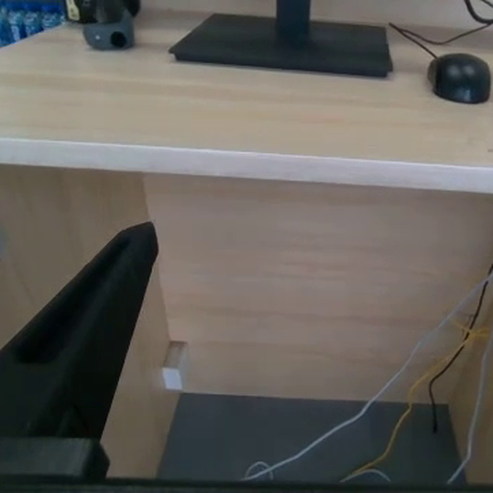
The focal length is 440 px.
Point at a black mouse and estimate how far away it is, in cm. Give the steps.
Position in the image: (458, 70)
Edges: (429, 78), (490, 78)
Span in the image = 490 - 429 = 61 px
True span ≈ 5.5 cm
Depth = focal length · true span / span in the image = 440 · 5.5 / 61 = 39.7 cm
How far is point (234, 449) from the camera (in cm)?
105.4
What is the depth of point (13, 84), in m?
0.39
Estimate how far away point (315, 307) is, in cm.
97.5
